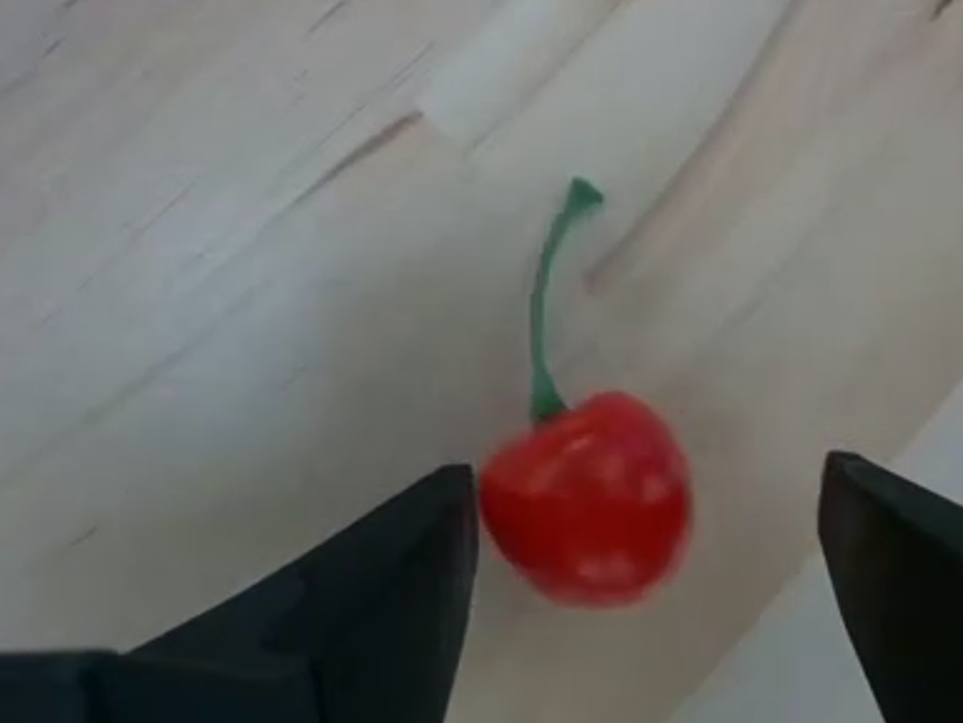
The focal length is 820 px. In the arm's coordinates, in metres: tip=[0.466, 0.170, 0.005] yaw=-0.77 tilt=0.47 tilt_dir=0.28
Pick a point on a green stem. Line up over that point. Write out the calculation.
Green stem: pixel (540, 330)
Going straight down, the gripper lands at: (642, 494)
Error right in the image ≈ -0.014 m
Error up in the image ≈ 0.023 m
Image right, in the arm's axes = (cos(yaw), sin(yaw)) = (cos(-0.77), sin(-0.77)) = (0.718, -0.696)
Image up, in the arm's axes = (-sin(yaw), cos(yaw)) = (0.696, 0.718)
Move = error right · image right + error up · image up = -0.014 · (0.718, -0.696) + 0.023 · (0.696, 0.718) = (0.006, 0.026) m
Target = tip + move = (0.466, 0.170) + (0.006, 0.026) = (0.472, 0.196) m
Distance to move = √(0.006² + 0.026²) = 0.027 m
Lined up before the move (within 0.02 m)? 0.027 ≥ 0.02, so no
